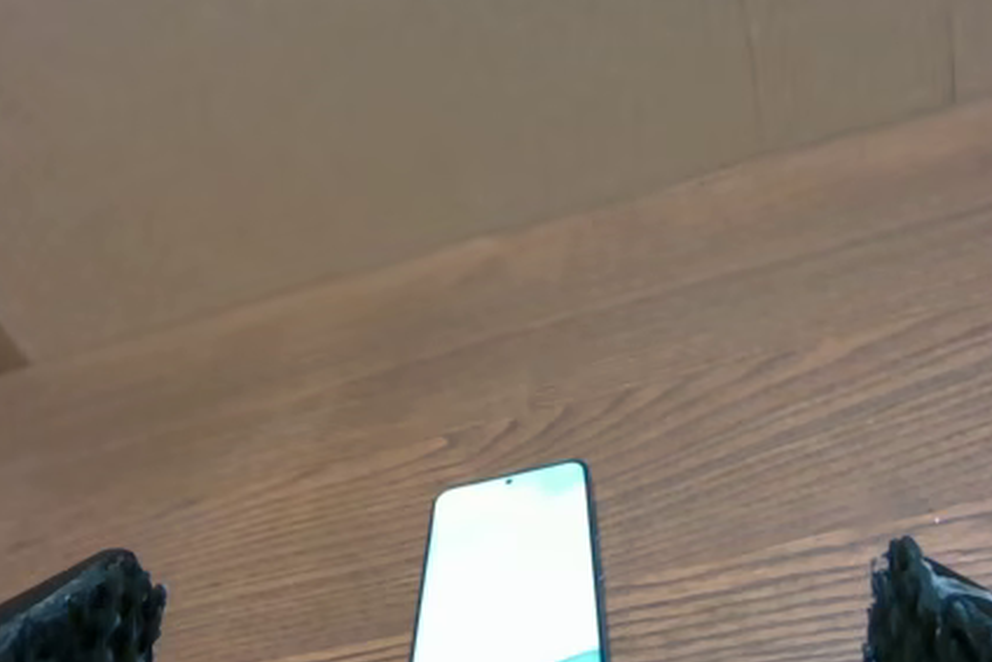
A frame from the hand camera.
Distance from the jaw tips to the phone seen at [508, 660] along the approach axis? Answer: 123 mm
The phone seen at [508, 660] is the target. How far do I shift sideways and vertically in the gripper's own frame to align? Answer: left 3 mm, down 161 mm
